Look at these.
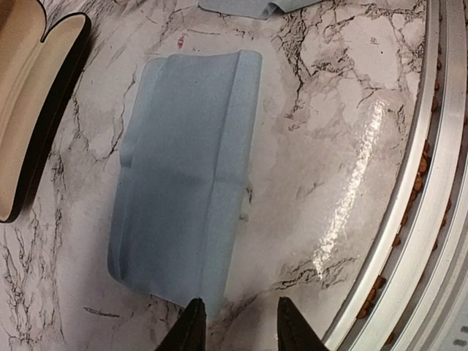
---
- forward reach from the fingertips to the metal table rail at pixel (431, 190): 3.9 centimetres.
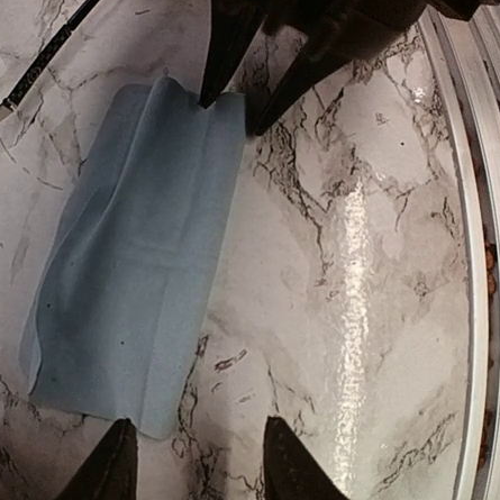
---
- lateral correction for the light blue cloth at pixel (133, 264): Left: 2.5 centimetres.
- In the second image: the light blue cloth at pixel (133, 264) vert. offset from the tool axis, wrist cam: Up: 1.9 centimetres.
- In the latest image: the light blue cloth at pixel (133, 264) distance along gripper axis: 6.3 centimetres.
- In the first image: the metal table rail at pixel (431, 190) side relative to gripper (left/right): Right.
